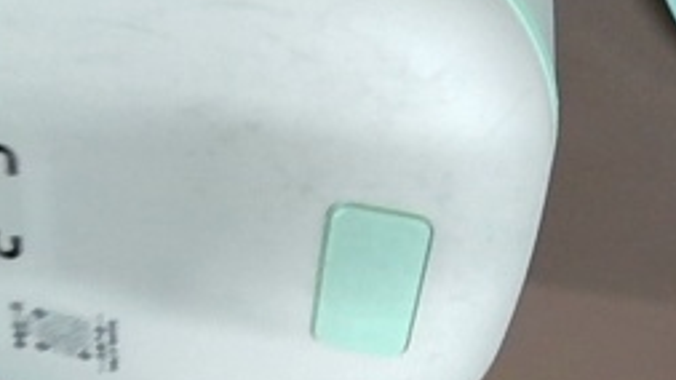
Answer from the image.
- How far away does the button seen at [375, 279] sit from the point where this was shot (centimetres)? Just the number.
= 25.7
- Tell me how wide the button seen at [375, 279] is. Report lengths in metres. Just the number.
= 0.026
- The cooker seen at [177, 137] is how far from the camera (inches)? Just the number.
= 9.4
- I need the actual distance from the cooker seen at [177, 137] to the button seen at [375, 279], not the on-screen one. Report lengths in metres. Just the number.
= 0.058
